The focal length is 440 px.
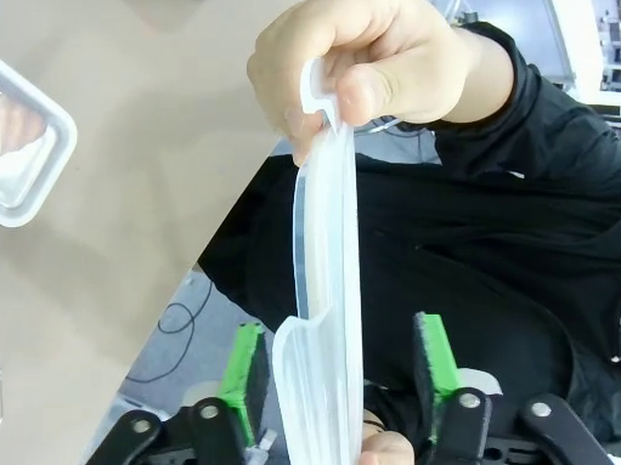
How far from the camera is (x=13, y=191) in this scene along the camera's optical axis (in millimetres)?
422

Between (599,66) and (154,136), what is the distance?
2.293 meters

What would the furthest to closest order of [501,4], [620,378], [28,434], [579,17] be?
1. [501,4]
2. [579,17]
3. [28,434]
4. [620,378]

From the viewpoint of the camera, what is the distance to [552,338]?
432mm

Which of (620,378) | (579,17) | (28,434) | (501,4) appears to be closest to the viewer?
(620,378)

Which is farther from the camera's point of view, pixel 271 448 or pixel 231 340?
pixel 271 448

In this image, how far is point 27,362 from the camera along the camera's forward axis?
0.452 meters

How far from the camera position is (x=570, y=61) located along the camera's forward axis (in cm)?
161.7

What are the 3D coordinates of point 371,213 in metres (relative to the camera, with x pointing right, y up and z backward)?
(0.082, 0.026, -0.596)

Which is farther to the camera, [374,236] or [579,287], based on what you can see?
[374,236]

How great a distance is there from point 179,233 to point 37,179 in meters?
0.204

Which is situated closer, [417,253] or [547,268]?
[547,268]

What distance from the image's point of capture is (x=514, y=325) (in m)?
0.448

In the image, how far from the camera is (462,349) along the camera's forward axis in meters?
0.462

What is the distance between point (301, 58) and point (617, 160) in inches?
16.92

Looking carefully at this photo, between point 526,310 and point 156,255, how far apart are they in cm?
45.9

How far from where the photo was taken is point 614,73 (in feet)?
15.356

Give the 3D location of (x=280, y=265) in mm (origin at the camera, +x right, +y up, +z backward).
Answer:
(-46, -50, -675)

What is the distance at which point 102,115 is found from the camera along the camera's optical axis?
480mm

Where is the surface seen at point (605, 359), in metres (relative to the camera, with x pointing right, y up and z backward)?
(0.330, -0.142, -0.406)

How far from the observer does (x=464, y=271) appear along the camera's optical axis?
0.499 m

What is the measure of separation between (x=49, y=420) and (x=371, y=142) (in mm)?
1796

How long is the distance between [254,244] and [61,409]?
0.398m
